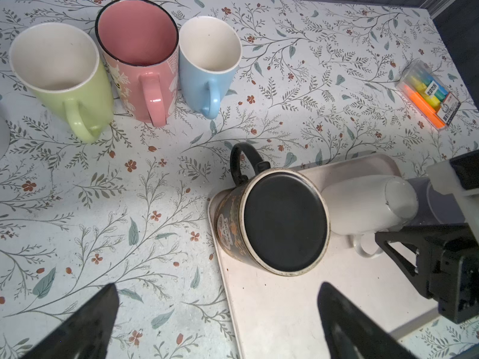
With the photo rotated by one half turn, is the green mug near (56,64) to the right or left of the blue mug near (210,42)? right
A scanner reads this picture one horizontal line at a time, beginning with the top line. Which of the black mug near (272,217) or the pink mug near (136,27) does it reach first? the pink mug
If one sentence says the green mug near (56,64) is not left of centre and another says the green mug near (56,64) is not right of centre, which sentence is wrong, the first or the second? the first
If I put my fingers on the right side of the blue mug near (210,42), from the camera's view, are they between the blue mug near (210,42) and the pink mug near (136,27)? no
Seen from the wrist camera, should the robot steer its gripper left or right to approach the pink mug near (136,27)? left
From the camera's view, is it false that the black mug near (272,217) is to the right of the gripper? no
